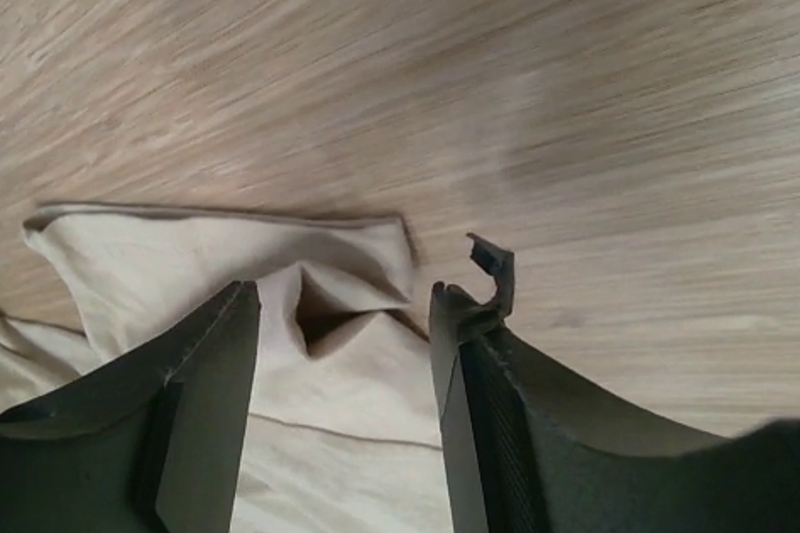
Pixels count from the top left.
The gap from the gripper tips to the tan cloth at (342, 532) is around 0.25 metres.
